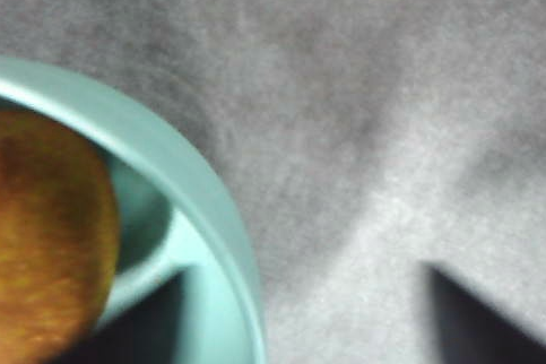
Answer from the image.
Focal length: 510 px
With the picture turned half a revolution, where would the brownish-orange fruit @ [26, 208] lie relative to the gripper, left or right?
Right
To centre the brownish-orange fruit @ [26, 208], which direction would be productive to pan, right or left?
Left
